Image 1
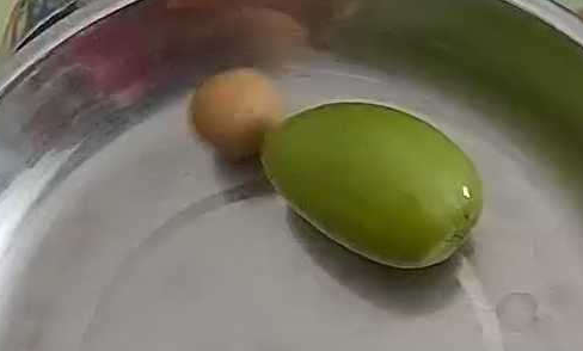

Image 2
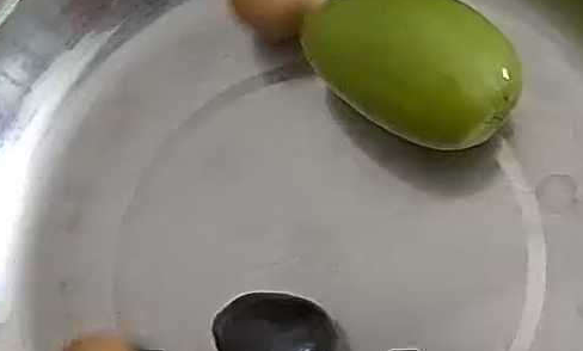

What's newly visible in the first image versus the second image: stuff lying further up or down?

up

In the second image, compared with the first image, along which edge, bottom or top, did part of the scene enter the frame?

bottom

